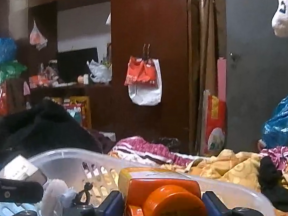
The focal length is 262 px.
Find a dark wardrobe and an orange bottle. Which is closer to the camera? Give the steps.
Dark wardrobe: at (145, 40), depth: about 234.8 cm
Orange bottle: at (166, 209), depth: about 12.2 cm
Comparison: 12.2 < 234.8
Closer: orange bottle
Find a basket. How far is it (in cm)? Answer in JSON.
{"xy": [81, 156], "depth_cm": 33.3}
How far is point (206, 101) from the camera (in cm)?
251.3
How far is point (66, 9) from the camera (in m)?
2.942
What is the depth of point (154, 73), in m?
2.342
